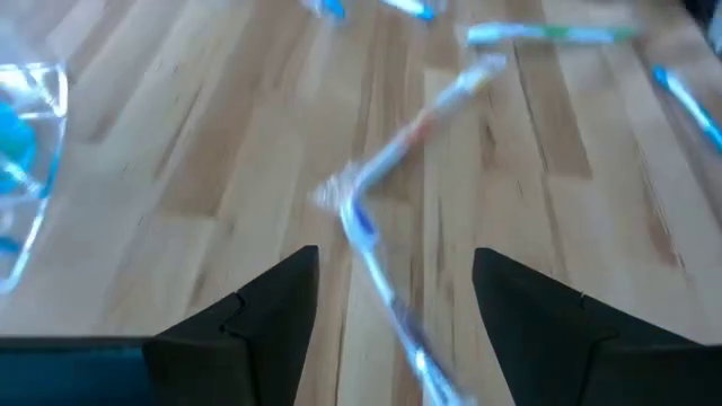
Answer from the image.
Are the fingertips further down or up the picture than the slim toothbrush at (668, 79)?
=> Down.
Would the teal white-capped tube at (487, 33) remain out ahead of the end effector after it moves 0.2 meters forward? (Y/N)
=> Y.
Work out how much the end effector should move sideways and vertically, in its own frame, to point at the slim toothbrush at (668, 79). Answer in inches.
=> Right 10.9 inches; up 2.0 inches.
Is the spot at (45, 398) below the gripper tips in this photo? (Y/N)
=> Y.
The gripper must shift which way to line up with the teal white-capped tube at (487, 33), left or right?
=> Right.
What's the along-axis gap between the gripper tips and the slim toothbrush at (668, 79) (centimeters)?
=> 26.6 centimeters.
